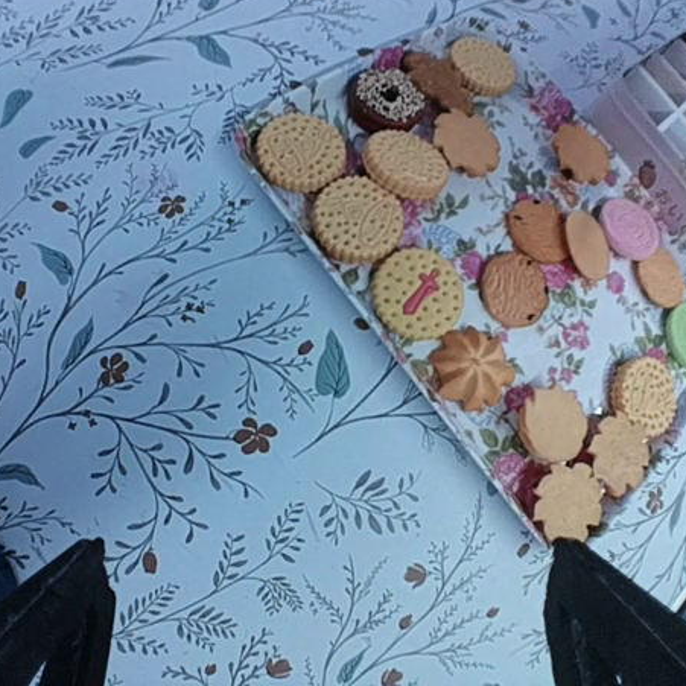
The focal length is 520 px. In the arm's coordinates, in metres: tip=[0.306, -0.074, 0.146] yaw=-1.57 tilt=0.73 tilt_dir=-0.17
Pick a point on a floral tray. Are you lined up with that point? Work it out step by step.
Floral tray: pixel (597, 324)
Spot straight below the gripper: (284, 506)
Offset right in the image ≈ 0.179 m
Offset up in the image ≈ 0.092 m
Image right, in the arm's axes = (cos(yaw), sin(yaw)) = (cos(-1.57), sin(-1.57)) = (0.001, -1.000)
Image up, in the arm's axes = (-sin(yaw), cos(yaw)) = (1.000, 0.001)
Move = offset right × image right + offset up × image up = 0.179 × (0.001, -1.000) + 0.092 × (1.000, 0.001) = (0.092, -0.179) m
Goal = tip + move = (0.306, -0.074) + (0.092, -0.179) = (0.398, -0.253) m
Length of the move = √(0.092² + (-0.179)²) = 0.201 m
Lined up (within 0.02 m)? 0.201 ≥ 0.02, so no
